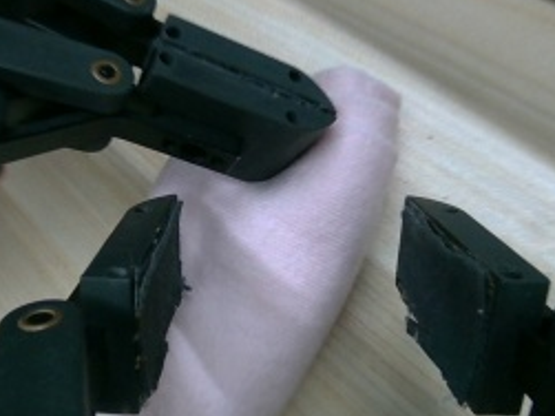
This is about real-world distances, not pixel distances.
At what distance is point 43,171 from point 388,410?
12.4 cm

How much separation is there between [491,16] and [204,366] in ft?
0.411

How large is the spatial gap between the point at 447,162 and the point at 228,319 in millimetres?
71

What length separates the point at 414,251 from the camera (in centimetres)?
8.5

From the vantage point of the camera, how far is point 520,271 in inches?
2.65

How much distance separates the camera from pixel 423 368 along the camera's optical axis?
115 mm

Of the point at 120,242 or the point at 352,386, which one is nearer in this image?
the point at 120,242

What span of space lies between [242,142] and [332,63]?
0.062 meters

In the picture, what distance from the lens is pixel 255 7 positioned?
0.160 meters

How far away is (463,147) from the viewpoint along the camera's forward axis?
13.1 cm

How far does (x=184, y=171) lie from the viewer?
0.113m

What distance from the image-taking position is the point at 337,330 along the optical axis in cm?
12.1

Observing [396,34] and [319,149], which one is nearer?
[319,149]

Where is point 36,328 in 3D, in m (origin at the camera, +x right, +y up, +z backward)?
(-0.031, -0.016, -0.061)

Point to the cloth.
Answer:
(266, 326)

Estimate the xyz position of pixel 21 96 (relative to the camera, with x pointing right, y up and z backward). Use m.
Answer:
(-0.042, 0.018, -0.075)

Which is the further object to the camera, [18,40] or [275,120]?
[275,120]

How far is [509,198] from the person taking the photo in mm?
124
